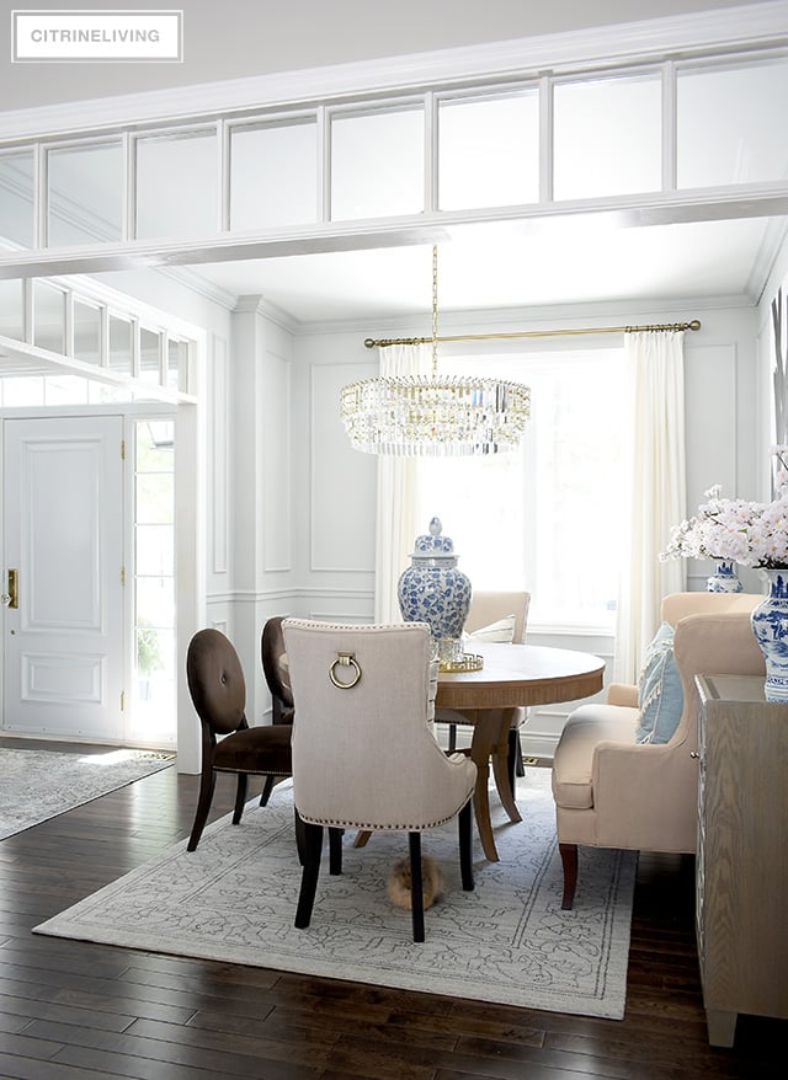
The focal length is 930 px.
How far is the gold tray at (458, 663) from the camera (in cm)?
373.2
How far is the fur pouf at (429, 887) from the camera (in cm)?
338.5
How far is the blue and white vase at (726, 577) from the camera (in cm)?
492.2
